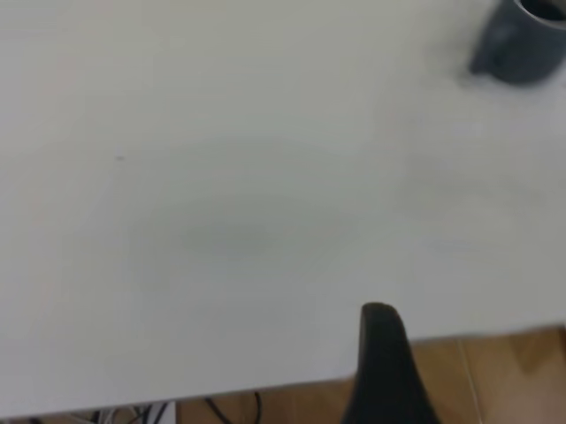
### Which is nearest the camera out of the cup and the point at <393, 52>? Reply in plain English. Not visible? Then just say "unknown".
That would be the cup.

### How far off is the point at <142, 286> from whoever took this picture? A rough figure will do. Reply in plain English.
Somewhere near 20 inches.

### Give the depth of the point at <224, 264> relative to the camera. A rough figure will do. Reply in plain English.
The depth is 20 inches.

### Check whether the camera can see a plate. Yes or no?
No

